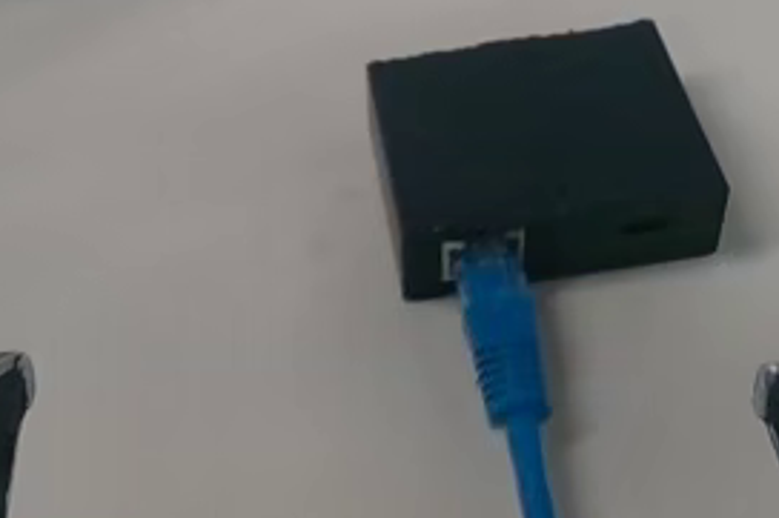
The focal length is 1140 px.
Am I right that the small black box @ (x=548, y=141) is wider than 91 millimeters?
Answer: no
